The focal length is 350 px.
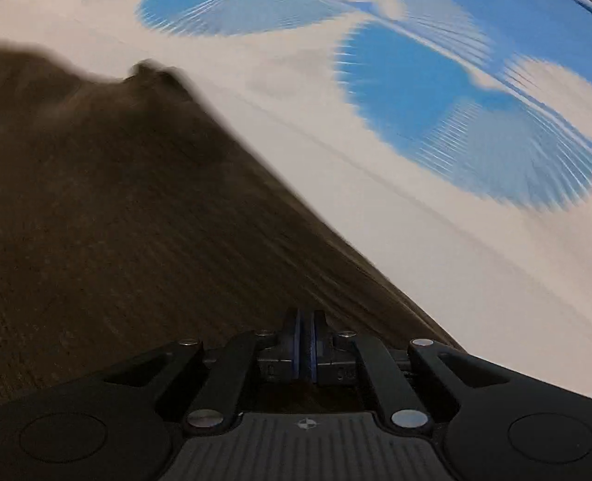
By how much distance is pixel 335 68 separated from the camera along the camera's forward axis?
291 millimetres

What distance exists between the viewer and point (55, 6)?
403mm

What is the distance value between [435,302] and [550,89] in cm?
31.8

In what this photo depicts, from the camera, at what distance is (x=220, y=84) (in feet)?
0.92

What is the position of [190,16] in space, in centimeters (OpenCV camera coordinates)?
(-13.0, -26.7, 33.9)

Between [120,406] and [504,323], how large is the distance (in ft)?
0.70

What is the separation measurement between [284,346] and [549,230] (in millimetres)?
235

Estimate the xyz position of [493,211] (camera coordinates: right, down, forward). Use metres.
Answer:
(0.145, -0.021, 0.225)

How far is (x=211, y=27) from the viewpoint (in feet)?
1.07

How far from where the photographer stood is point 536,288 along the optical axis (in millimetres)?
198

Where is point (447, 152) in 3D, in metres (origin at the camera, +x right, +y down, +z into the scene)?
(0.119, -0.069, 0.248)

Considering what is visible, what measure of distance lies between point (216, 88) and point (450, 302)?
9.89 inches

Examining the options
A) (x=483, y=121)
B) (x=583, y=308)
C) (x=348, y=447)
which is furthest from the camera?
(x=483, y=121)

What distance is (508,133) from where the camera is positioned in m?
0.26

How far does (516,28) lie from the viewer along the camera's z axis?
35.5 centimetres

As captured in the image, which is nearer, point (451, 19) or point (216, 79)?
point (216, 79)

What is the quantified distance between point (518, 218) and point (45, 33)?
2.118 ft

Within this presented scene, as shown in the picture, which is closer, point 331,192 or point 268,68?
point 331,192

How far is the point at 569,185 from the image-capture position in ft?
0.78

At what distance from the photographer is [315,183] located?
0.764ft

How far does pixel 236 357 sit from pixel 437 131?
0.25 meters

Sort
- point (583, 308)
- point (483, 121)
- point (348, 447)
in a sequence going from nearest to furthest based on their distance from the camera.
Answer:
point (348, 447) → point (583, 308) → point (483, 121)
